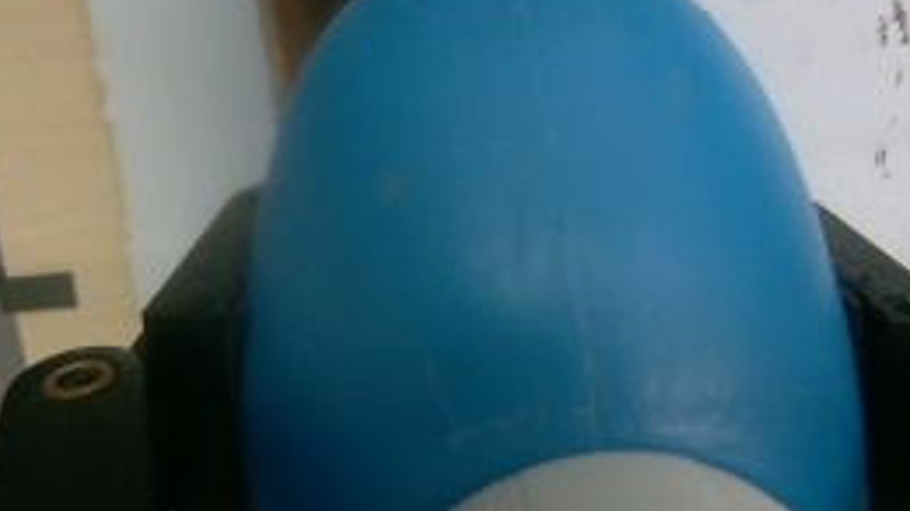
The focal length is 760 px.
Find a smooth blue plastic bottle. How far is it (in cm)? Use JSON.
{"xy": [547, 292], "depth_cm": 6.7}
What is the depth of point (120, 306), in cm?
44.0
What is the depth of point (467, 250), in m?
0.069
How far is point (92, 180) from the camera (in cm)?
42.8
